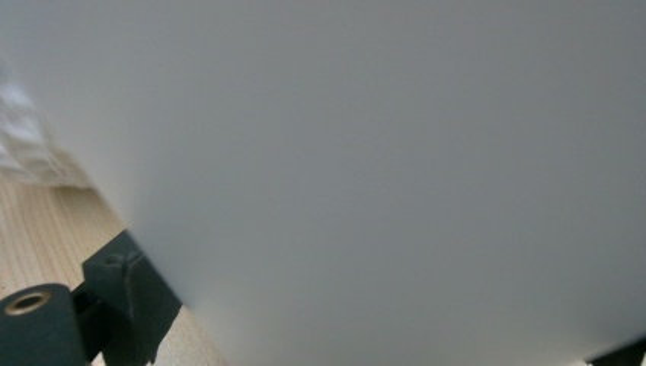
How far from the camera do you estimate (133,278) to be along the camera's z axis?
0.213 feet

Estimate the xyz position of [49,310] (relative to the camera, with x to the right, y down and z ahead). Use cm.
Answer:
(-4.9, 2.3, 5.9)

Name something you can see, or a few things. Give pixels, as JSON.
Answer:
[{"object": "container", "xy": [381, 166]}]

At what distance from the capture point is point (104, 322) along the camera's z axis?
2.62 inches

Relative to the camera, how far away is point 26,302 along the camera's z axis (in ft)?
0.20

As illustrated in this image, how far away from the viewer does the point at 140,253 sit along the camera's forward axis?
68 mm

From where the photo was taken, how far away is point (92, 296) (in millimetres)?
66

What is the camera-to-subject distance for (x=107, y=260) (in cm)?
6.5

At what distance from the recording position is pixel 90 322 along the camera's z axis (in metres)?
0.06

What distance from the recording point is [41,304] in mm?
61
